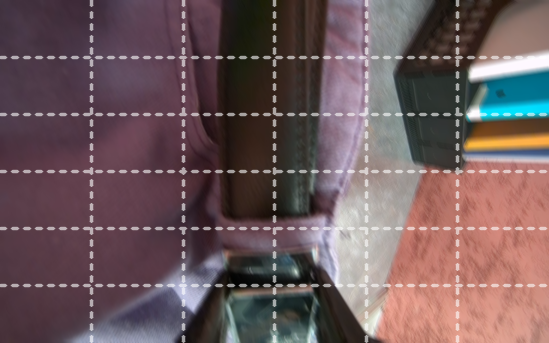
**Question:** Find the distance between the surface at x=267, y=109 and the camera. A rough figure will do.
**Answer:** From the viewpoint of this photo, the surface at x=267, y=109 is 76 mm away.

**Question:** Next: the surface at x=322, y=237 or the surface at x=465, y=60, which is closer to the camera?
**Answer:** Depth-wise, of the surface at x=322, y=237 and the surface at x=465, y=60, the nearer is the surface at x=322, y=237.

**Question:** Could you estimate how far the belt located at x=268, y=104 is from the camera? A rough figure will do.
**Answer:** The distance between the camera and the belt located at x=268, y=104 comes out to 75 mm.

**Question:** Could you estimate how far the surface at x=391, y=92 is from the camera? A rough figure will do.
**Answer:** The estimated depth of the surface at x=391, y=92 from the camera is 316 mm.

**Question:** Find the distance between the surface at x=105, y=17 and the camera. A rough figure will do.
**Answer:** Along the camera's viewing axis, the surface at x=105, y=17 is 77 mm out.

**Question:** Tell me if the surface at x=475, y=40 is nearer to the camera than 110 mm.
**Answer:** no

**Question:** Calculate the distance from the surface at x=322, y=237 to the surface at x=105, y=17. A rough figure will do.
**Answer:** The surface at x=322, y=237 and the surface at x=105, y=17 are 126 mm apart.

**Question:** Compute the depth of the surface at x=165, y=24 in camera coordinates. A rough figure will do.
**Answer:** The surface at x=165, y=24 is at a depth of 89 mm.

